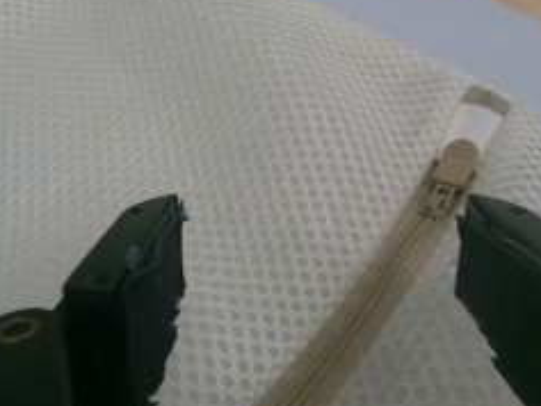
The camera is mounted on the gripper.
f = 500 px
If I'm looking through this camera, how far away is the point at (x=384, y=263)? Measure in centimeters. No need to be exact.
Maybe 13 cm.

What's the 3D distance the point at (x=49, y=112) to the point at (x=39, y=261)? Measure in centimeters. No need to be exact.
Around 5 cm, point to point.

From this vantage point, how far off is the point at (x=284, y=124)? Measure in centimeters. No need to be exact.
That's 15 cm.

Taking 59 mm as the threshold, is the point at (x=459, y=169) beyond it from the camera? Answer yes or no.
yes

